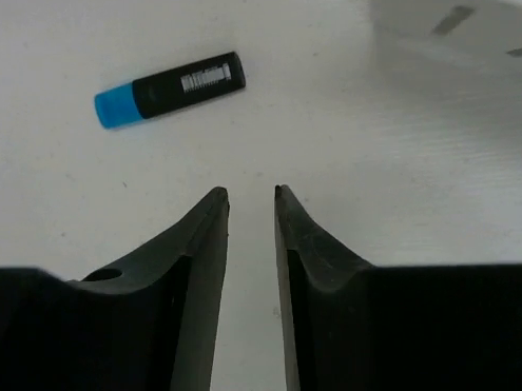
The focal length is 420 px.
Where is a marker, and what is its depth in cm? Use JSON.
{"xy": [185, 85], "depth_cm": 25.9}
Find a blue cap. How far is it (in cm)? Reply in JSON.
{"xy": [114, 103], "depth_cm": 27.4}
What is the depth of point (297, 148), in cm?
25.9
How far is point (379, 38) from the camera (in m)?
0.24
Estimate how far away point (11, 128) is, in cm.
32.0
